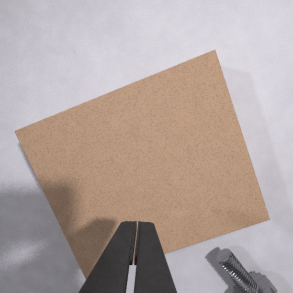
From the tips of the fingers, how far forward along the approach axis is the bolt?
(a) 5 centimeters
(b) 8 centimeters
(b)
need the TCP aimed at the box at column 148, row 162, camera frame up or down?
(a) down
(b) up
(b)
Gripper needs to face the bolt. What's the shift across and up/down?
(a) 9 centimeters right / 10 centimeters down
(b) 9 centimeters left / 10 centimeters up
(c) 9 centimeters right / 10 centimeters up
(d) 9 centimeters left / 10 centimeters down
(a)
